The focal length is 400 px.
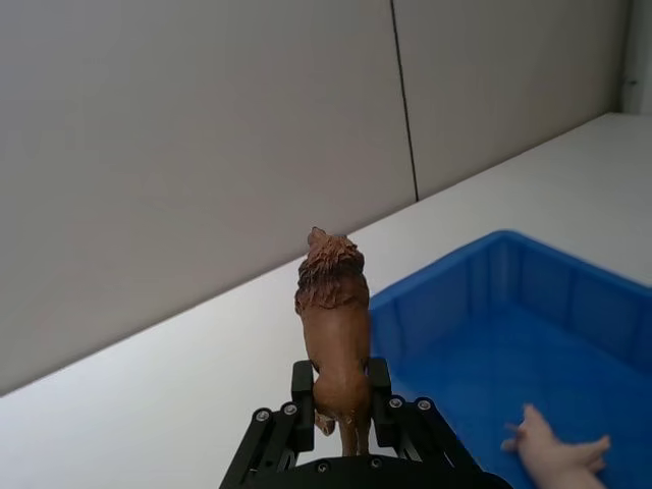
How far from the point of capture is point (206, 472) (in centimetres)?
28.6

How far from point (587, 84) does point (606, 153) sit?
162 millimetres

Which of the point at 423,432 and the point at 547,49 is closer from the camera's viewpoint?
the point at 423,432

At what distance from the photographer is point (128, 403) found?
1.169 ft

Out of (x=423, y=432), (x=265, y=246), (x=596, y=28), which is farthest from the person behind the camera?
(x=596, y=28)

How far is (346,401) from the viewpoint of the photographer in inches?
6.08

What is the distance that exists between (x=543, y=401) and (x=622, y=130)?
1.807 feet

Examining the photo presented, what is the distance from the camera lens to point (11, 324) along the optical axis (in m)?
0.396

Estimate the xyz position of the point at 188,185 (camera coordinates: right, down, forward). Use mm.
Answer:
(-151, -57, 436)

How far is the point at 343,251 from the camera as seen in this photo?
6.95 inches

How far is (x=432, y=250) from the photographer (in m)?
0.465

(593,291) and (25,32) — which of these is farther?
(25,32)

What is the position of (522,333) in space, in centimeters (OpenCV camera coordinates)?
(16.1, 7.9, 33.0)

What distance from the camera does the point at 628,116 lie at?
0.667 m

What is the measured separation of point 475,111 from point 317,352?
520 millimetres

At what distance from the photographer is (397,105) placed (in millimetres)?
520

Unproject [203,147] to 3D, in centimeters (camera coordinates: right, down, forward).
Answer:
(-13.3, -9.8, 42.9)

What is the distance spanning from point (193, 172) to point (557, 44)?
1.854 feet

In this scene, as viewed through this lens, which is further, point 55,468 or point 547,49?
point 547,49

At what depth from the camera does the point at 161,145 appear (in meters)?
0.409

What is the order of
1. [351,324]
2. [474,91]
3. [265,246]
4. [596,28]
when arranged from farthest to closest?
1. [596,28]
2. [474,91]
3. [265,246]
4. [351,324]

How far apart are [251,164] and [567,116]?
1.795 feet

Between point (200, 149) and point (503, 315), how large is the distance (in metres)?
0.342
